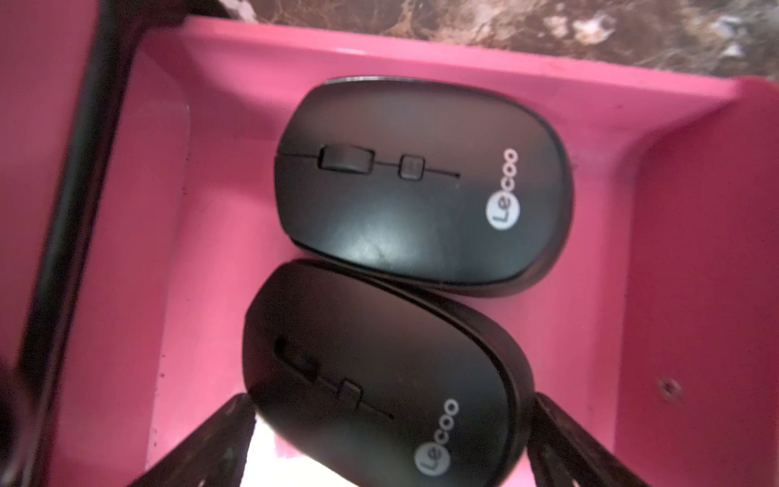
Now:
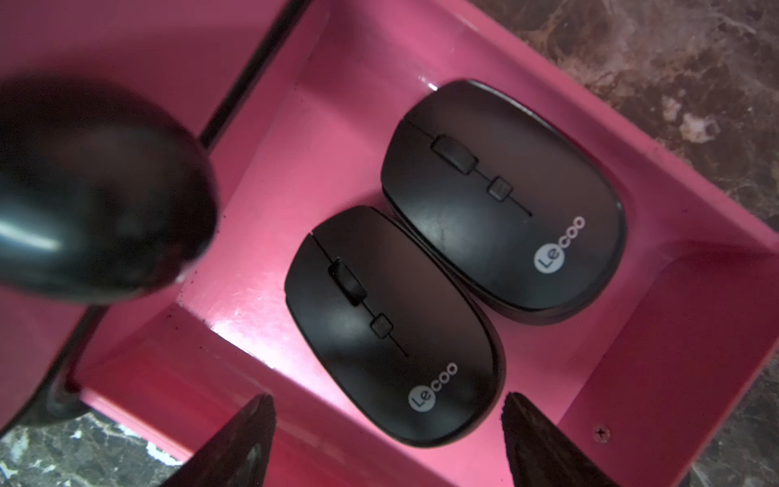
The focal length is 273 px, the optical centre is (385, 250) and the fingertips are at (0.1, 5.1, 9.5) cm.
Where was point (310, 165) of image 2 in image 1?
[230, 257]
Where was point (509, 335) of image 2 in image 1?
[508, 317]
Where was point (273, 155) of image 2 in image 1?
[189, 267]
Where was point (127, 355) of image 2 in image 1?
out of view
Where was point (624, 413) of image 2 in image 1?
[678, 352]
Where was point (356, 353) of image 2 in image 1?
[340, 437]
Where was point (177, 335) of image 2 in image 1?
out of view
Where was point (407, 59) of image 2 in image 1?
[281, 109]
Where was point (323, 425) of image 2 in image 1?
out of view
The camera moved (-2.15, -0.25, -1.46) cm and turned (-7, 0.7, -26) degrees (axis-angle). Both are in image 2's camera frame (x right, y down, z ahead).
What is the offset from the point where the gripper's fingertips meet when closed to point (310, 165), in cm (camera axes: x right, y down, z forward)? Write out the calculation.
Match in image 1: (230, 257)
Lens distortion: small
Without the rotation = (230, 257) rotated by (7, -0.7, 26) degrees = (243, 153)
Parallax in x = 243 − 310 = -67 px
Pixels from centre = 243 − 385 = -142 px
Depth = (focal length × move right − pixels from centre × move ahead) ÷ parallax = (273 × (-2.15) − (-142) × (-1.46)) ÷ (-67) = (-586.95 − 207.32) ÷ (-67) = -794.27 ÷ (-67) = 11.9 cm
Right of the camera ≈ -3.3 cm
Down from the camera ≈ -3.5 cm
Offset = (right, down, depth) − fingertips = (-3.3, -3.5, 11.9) − (0.1, 5.1, 9.5) = (-3.4, -8.6, 2.4) cm
Is that point where the fingertips would close? no
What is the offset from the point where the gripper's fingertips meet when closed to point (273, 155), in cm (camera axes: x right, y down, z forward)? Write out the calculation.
Match in image 1: (189, 267)
Lens distortion: small
Without the rotation = (189, 267) rotated by (7, -0.7, 26) degrees = (200, 144)
Parallax in x = 200 − 273 = -73 px
Pixels from centre = 200 − 385 = -185 px
Depth = (focal length × move right − pixels from centre × move ahead) ÷ parallax = (273 × (-2.15) − (-185) × (-1.46)) ÷ (-73) = (-586.95 − 270.1) ÷ (-73) = -857.05 ÷ (-73) = 11.7 cm
Right of the camera ≈ -4.8 cm
Down from the camera ≈ -3.8 cm
Offset = (right, down, depth) − fingertips = (-4.8, -3.8, 11.7) − (0.1, 5.1, 9.5) = (-4.9, -8.9, 2.2) cm
Is that point where the fingertips would close? no
